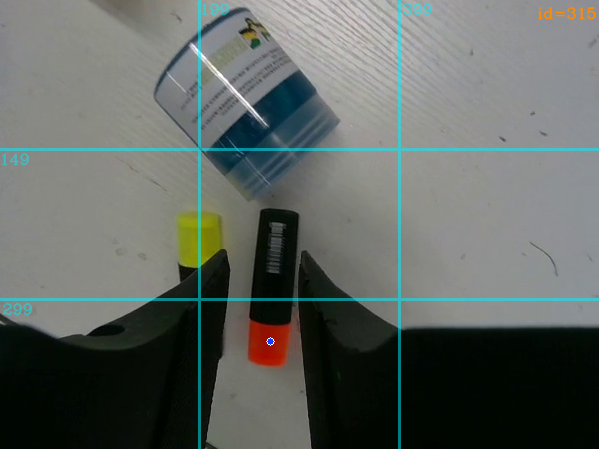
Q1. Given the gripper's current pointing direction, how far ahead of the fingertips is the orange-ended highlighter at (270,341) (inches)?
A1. roughly 0.6 inches

